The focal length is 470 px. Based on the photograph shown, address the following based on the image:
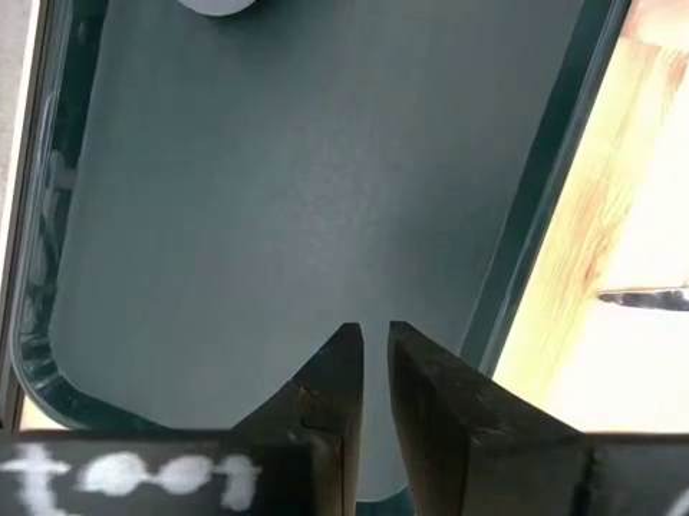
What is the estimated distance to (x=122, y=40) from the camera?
33.2 centimetres

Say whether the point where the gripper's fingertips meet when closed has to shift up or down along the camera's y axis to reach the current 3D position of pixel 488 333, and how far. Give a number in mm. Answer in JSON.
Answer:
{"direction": "down", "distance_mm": 29}

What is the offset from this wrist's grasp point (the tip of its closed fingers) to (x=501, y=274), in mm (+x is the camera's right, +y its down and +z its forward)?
(93, -10, 190)

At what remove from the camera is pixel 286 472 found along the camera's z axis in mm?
35

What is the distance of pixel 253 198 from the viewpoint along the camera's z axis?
33.2 cm

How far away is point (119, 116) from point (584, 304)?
1.155ft

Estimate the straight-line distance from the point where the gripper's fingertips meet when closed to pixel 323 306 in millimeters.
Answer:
226

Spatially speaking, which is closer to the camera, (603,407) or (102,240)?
(603,407)

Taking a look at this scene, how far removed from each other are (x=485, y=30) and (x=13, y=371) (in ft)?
1.440

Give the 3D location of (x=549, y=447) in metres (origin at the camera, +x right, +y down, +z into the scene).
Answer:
(0.019, 0.017, 0.042)

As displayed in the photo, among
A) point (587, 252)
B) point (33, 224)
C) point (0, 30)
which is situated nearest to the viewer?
point (587, 252)

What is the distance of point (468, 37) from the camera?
0.291 m

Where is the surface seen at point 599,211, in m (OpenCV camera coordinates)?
(0.161, -0.029, 0.295)

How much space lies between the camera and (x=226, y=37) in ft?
1.049

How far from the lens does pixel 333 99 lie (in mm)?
312

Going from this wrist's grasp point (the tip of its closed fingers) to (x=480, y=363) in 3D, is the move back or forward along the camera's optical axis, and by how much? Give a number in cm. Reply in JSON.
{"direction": "forward", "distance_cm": 19.4}

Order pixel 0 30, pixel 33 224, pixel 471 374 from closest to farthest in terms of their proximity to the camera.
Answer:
pixel 471 374
pixel 33 224
pixel 0 30

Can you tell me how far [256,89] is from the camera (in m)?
0.321

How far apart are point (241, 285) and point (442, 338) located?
5.88 inches

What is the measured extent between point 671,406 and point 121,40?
454 mm

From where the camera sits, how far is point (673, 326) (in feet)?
0.970

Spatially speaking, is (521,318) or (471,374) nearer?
(471,374)

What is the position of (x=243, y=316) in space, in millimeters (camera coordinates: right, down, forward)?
(-76, 43, 346)

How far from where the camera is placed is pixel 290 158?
32.3 cm

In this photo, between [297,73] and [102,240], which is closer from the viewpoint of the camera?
[297,73]

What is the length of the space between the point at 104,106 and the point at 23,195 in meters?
0.093

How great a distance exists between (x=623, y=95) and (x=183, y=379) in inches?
14.30
